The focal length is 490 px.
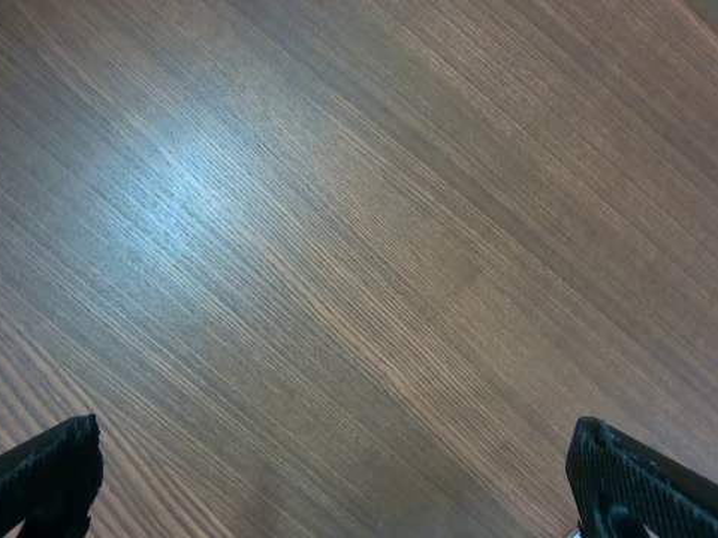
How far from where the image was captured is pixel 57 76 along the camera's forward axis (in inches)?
11.51

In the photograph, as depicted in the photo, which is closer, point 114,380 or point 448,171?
point 114,380

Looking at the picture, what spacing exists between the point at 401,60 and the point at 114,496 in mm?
328

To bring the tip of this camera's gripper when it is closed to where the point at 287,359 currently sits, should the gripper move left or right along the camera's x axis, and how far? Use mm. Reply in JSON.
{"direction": "left", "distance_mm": 38}

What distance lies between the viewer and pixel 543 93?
358 mm

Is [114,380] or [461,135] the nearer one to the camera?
[114,380]

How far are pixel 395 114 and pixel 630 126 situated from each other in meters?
0.180

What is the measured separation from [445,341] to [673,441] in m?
0.174

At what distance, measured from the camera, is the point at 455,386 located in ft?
1.017

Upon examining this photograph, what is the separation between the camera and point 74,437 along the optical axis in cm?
8.4

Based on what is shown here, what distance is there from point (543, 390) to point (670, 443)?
98mm

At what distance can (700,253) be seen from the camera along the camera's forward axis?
1.186 feet

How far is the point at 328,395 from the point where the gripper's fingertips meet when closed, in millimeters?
204

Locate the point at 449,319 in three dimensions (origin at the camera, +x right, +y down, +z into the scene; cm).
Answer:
(5.8, 3.2, 31.6)

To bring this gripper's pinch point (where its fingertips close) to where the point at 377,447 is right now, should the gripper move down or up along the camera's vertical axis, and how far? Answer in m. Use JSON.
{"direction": "down", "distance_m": 0.074}

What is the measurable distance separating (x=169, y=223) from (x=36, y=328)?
0.095 m

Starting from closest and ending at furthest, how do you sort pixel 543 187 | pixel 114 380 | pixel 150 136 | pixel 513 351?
pixel 114 380 → pixel 150 136 → pixel 513 351 → pixel 543 187

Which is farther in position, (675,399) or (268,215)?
(675,399)

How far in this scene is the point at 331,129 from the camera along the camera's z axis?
322 millimetres

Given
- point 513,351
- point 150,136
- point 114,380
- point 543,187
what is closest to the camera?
point 114,380

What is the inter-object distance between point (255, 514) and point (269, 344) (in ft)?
0.319

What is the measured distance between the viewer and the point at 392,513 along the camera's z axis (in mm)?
290

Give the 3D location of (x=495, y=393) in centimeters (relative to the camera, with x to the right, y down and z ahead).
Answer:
(8.7, 8.0, 31.4)

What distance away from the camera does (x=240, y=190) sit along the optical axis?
30.3cm

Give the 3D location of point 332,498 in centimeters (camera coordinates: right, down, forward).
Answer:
(-1.6, 13.5, 28.5)

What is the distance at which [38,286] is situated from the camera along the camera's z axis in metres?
0.271

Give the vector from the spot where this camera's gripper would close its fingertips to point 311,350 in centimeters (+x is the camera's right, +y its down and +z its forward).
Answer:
(-2.4, 1.6, 20.1)
